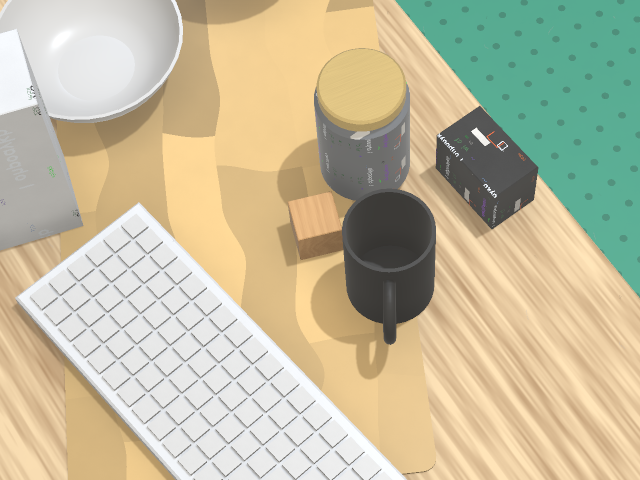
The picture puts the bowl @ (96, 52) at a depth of 1.47m.
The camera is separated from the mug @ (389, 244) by 1.37m.
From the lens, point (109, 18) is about 1.48m away.
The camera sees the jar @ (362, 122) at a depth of 1.28m.
